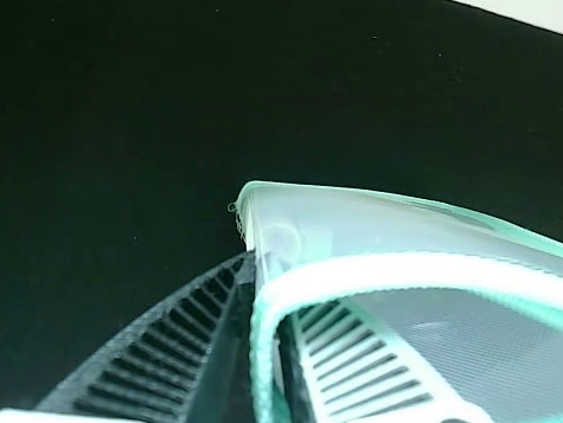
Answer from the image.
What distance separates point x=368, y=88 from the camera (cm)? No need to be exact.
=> I'd estimate 31 cm.
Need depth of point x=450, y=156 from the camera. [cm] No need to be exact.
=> It's 30 cm away.
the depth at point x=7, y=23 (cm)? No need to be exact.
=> Somewhere near 30 cm.
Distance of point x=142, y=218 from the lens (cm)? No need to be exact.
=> 28 cm.
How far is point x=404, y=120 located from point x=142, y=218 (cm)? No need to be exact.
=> Roughly 15 cm in a straight line.
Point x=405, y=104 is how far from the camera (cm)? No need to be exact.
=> 30 cm, roughly.
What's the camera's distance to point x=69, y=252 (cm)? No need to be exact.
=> I'd estimate 27 cm.
